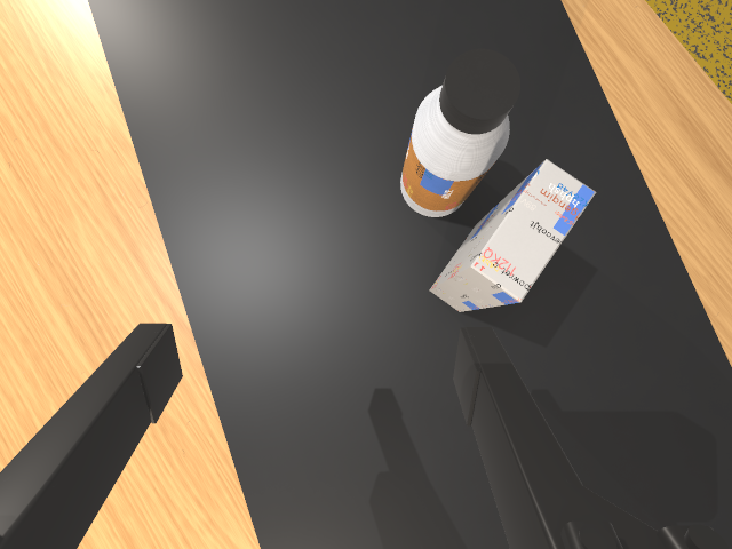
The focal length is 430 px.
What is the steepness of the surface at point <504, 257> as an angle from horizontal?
0 deg
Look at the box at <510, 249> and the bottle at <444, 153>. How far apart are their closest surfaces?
16 mm
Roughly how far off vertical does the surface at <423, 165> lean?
0 deg
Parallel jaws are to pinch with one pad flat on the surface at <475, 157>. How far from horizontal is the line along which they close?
23 deg
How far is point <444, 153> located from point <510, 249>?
57 mm
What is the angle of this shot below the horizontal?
83 deg
